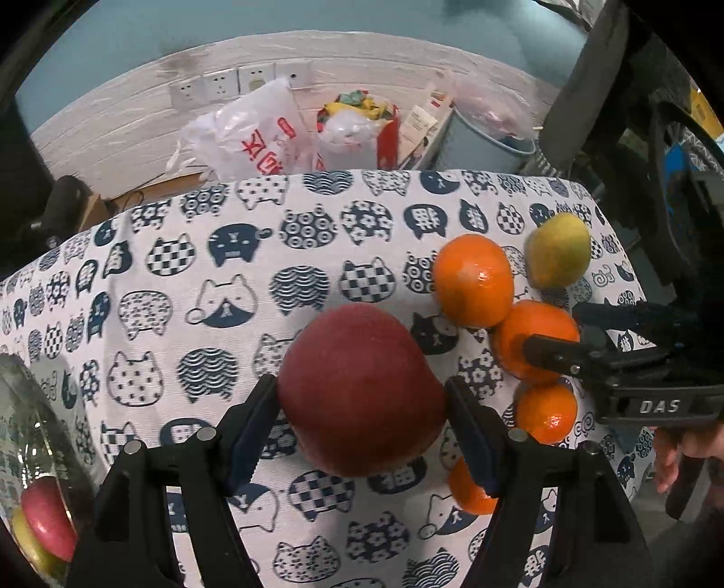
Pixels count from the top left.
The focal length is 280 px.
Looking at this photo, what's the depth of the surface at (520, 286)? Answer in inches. Approx. 8.9in
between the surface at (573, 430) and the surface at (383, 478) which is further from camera The surface at (573, 430)
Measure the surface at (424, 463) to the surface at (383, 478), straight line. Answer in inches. Approx. 1.1in
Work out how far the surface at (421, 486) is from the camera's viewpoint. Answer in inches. Approx. 6.0in
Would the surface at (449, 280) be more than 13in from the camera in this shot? Nope
